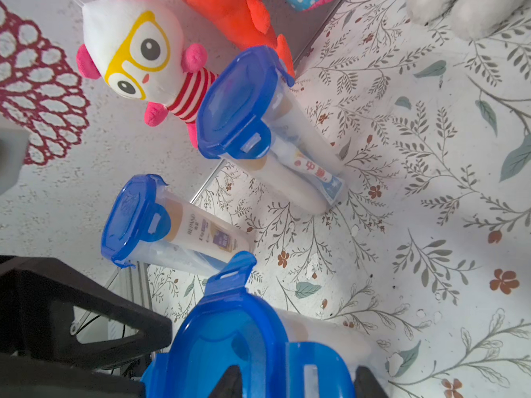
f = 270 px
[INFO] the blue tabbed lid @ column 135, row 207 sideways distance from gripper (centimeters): 15.5 to the left
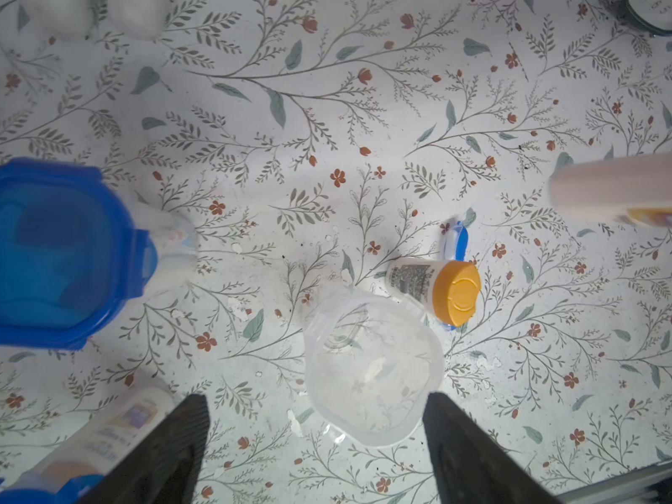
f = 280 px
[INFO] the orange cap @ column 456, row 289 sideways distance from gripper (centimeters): 9.0 to the right
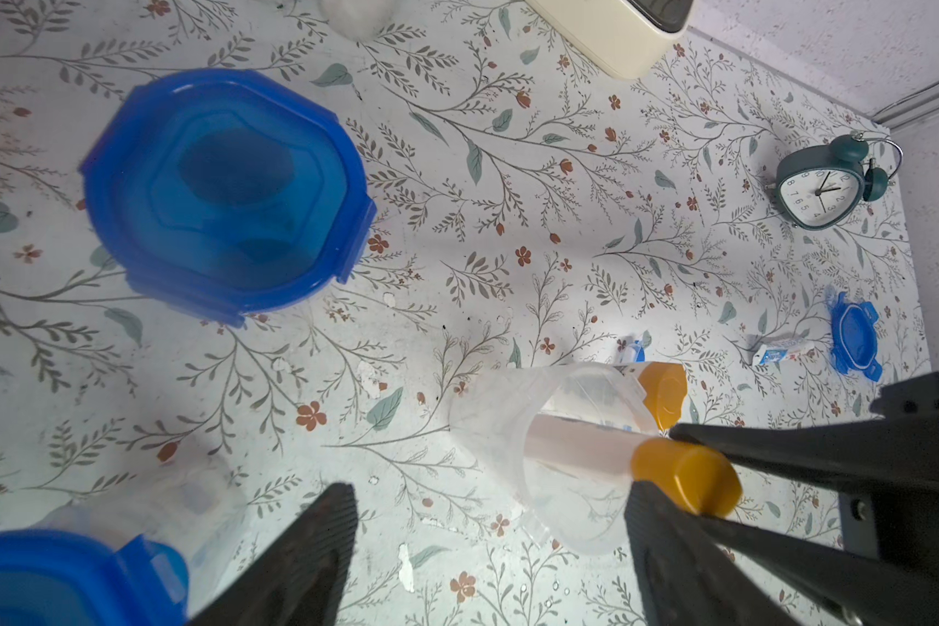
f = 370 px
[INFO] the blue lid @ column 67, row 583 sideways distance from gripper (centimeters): 11.7 to the left
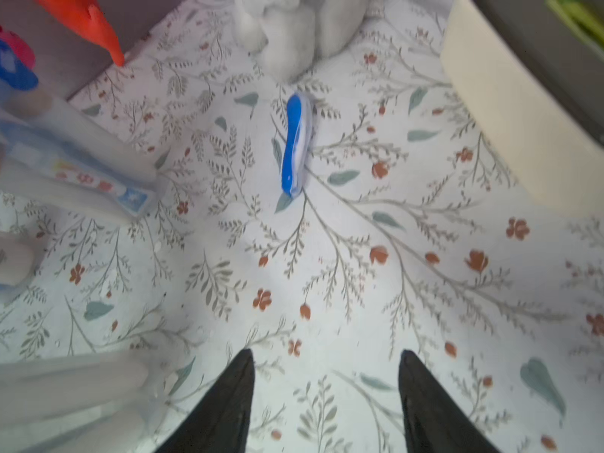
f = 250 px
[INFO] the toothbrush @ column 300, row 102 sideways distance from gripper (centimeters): 2.8 to the left
